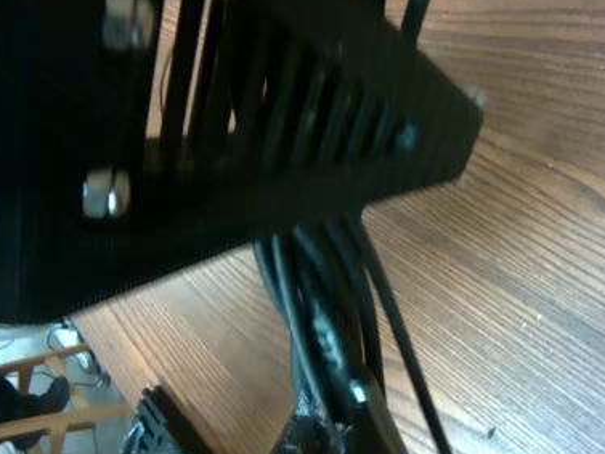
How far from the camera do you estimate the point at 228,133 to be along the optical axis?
79 millimetres

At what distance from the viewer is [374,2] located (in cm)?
7.7

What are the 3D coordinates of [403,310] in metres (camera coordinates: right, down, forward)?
(0.071, 0.058, 0.356)

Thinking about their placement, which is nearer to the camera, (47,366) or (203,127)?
(203,127)

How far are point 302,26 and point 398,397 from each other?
0.328 metres

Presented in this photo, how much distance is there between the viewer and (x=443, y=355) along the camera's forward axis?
1.096ft

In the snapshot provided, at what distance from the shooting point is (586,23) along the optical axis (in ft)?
0.921

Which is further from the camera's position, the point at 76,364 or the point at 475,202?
the point at 76,364

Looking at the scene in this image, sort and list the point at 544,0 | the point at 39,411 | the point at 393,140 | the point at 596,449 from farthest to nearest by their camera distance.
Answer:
1. the point at 39,411
2. the point at 544,0
3. the point at 596,449
4. the point at 393,140

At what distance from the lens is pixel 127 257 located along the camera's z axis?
7.2 cm

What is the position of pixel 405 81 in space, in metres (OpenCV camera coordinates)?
(0.017, -0.023, 0.083)

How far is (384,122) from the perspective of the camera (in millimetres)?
85

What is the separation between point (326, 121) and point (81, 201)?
0.121ft

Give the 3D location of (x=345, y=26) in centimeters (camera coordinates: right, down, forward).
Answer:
(0.6, -2.8, 7.4)

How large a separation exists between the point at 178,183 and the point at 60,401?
2555 mm

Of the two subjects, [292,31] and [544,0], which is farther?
[544,0]

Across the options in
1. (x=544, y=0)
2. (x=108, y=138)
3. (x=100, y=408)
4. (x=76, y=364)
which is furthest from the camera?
(x=76, y=364)

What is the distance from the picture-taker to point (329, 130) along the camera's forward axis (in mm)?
82

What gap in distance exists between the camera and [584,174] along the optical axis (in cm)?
27.8

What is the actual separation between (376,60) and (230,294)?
0.428 meters

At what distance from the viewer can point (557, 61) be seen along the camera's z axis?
0.291 meters

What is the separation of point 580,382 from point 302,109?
270 millimetres
